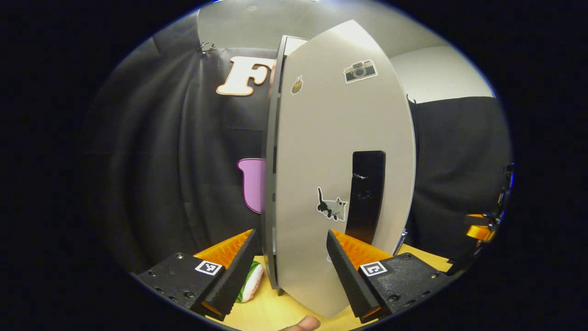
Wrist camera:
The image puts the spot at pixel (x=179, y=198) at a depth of 443 mm.
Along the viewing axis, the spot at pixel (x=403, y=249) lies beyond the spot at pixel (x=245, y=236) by 415 mm.
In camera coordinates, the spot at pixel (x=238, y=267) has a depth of 77 mm.
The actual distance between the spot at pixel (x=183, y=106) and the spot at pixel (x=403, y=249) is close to 1399 mm.
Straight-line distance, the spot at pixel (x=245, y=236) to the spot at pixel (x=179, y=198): 512 mm.
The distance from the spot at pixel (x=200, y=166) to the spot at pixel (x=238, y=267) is 587 mm.
